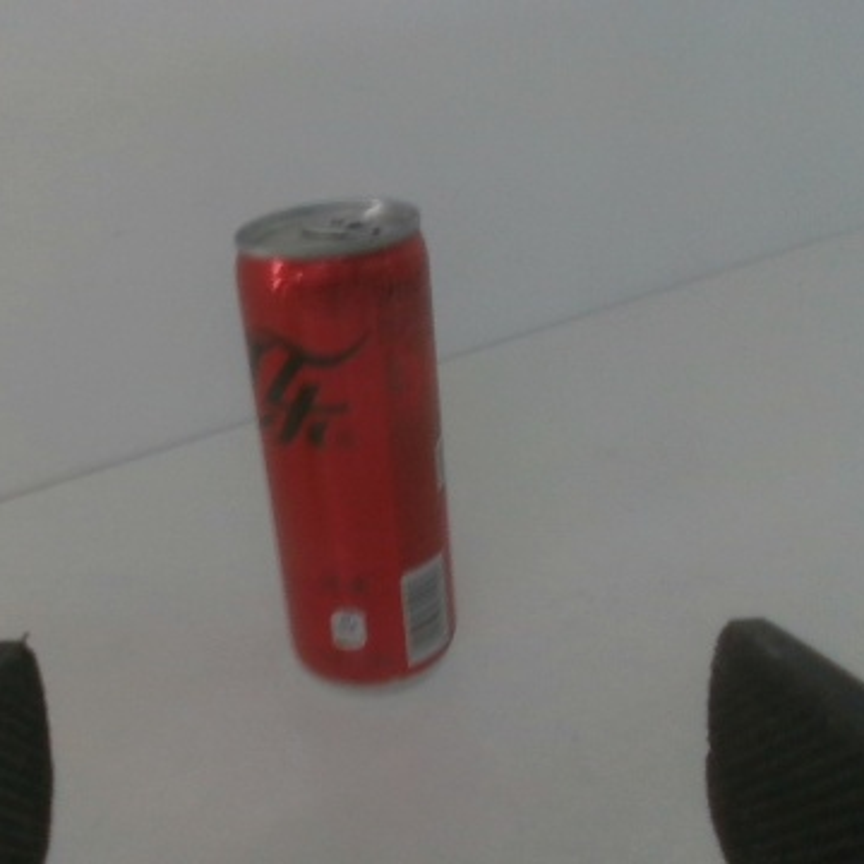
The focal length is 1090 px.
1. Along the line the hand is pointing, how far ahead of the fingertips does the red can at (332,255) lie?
16.5 centimeters
